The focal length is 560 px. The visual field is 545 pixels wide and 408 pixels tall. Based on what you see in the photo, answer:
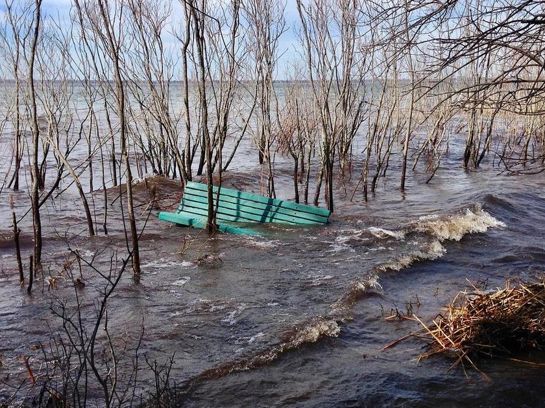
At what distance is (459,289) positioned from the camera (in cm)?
675

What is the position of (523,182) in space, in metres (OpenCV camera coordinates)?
(6.66, -0.58, 14.62)

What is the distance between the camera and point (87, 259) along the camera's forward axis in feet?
27.3

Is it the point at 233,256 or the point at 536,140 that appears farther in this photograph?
the point at 536,140

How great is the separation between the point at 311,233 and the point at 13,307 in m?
4.79

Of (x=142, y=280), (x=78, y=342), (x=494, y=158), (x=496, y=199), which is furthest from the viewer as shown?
(x=494, y=158)

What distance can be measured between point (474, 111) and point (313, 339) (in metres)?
9.92

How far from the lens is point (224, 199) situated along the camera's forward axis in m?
9.95

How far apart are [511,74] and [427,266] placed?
400 inches

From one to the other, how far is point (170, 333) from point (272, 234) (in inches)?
159

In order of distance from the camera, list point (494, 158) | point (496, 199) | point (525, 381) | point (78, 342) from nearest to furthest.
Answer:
point (525, 381)
point (78, 342)
point (496, 199)
point (494, 158)

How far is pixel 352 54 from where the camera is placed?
395 inches

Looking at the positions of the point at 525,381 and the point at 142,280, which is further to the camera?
the point at 142,280

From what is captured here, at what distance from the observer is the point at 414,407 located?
412cm

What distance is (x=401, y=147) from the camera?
884 inches

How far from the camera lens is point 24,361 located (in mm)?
4548

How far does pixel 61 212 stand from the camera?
11400 millimetres

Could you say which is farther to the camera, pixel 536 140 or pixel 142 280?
pixel 536 140

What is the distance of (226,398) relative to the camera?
4352mm

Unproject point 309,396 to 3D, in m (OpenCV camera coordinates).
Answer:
(0.29, 1.49, 4.33)

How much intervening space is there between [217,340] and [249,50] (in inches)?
255

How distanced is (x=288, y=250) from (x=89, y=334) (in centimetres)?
378

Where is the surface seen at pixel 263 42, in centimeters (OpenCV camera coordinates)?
(-17, -293, 1017)
